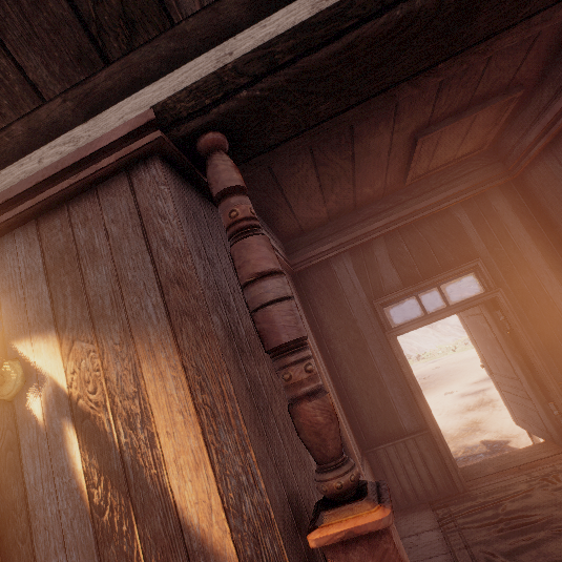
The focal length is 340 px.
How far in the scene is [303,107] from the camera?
7.08 feet

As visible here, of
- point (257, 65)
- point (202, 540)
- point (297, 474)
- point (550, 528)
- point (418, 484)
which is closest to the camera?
point (202, 540)

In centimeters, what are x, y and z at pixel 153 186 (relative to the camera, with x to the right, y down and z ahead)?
(-74, -55, 193)

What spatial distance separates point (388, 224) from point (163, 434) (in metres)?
4.81

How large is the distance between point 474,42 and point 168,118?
6.66 ft

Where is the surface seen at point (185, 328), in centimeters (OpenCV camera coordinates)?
(-50, 24, 173)

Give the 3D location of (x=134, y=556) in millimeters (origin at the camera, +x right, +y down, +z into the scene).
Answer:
(-689, 1293, 1596)

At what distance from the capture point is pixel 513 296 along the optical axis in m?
5.00

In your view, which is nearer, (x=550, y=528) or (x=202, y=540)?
(x=202, y=540)

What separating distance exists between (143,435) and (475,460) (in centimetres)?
843

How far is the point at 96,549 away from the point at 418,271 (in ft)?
16.5

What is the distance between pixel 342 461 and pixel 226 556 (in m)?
0.65

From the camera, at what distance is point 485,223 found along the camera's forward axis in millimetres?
5247

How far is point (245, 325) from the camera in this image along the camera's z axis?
87.3 inches

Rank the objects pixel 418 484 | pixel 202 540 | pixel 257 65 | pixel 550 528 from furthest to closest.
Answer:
pixel 418 484 > pixel 550 528 > pixel 257 65 > pixel 202 540

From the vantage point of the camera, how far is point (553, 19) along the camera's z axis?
2268 mm

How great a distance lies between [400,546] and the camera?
1.53 metres

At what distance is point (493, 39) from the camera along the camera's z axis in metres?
2.23

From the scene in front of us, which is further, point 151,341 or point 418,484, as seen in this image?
point 418,484

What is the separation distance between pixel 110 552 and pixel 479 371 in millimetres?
17965

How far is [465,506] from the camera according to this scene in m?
4.30

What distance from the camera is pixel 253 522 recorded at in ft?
4.93
